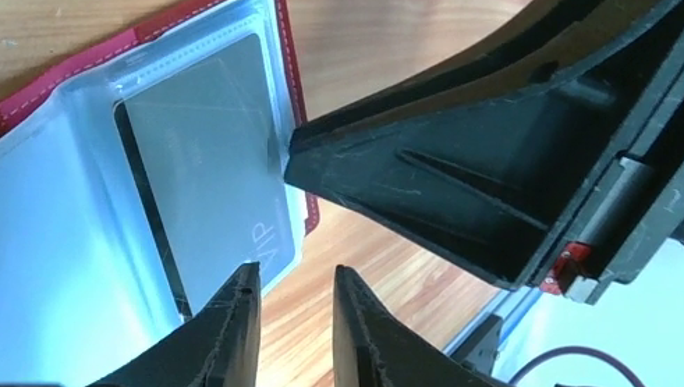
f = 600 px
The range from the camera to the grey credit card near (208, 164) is 6.8 in.
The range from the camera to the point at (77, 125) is 5.6 in.
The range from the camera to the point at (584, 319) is 28.2 in.
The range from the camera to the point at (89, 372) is 6.2 in.
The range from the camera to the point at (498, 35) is 7.5 in.
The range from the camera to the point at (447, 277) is 16.4 in.
